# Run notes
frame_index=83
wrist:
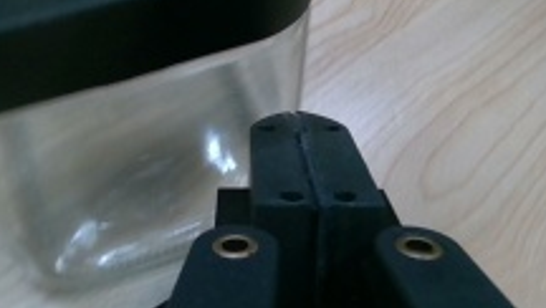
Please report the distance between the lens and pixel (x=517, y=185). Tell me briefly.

Depth: 0.221 meters.

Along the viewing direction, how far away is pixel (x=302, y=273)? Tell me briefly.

Around 0.087 meters.

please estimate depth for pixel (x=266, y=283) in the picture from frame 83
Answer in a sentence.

The camera is 0.068 meters from pixel (x=266, y=283) in the picture from frame 83.

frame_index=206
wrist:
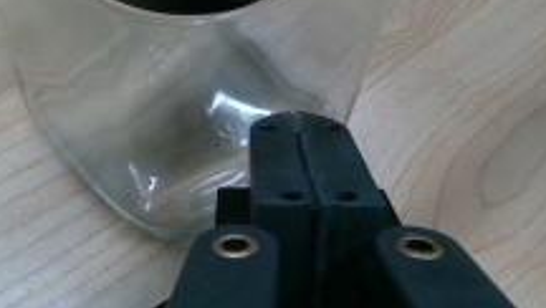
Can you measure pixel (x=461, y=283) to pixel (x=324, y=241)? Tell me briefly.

Somewhere around 0.022 meters.

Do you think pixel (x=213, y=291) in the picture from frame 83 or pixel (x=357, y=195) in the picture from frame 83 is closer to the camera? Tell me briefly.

Closer: pixel (x=213, y=291) in the picture from frame 83

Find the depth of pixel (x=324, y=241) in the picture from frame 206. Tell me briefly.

Maybe 0.086 meters.

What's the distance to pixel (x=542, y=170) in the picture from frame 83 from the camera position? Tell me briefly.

Close to 0.226 meters.

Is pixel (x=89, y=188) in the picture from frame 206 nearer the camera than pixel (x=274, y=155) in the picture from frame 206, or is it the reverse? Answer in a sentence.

That's pixel (x=274, y=155) in the picture from frame 206.

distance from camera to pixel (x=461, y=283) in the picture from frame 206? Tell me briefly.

0.070 meters from the camera.

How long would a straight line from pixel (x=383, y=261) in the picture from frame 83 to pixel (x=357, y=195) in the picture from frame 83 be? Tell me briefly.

Around 0.016 meters, point to point.

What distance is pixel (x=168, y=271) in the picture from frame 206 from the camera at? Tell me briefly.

Around 0.194 meters.

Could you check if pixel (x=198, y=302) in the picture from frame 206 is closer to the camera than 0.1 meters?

Yes.

